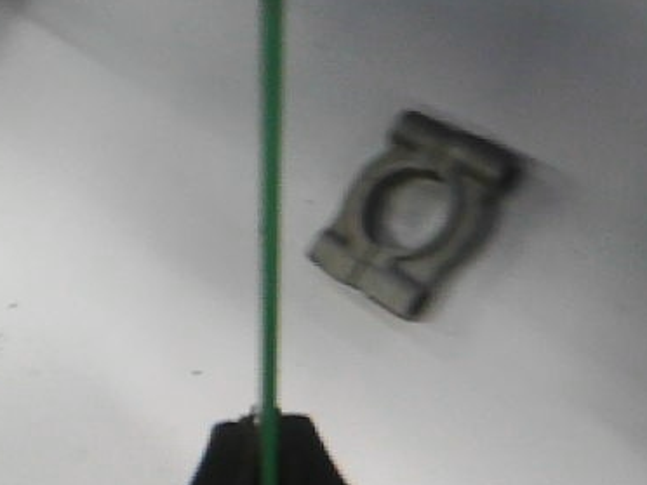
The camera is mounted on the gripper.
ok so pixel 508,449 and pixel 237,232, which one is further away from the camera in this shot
pixel 237,232
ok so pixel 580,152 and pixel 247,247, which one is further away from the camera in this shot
pixel 247,247
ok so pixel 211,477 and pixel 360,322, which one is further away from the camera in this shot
pixel 360,322
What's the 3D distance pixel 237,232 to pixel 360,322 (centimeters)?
approximately 5.5 cm
